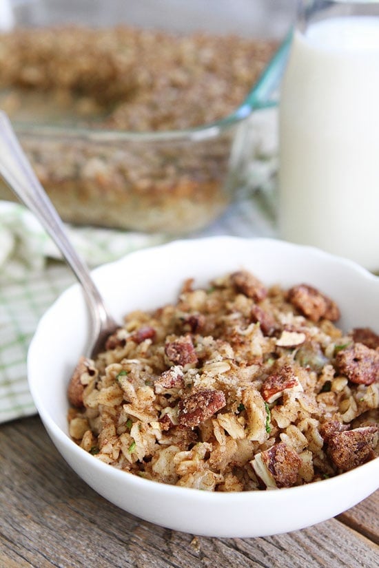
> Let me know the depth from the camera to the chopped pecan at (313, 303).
35.8 cm
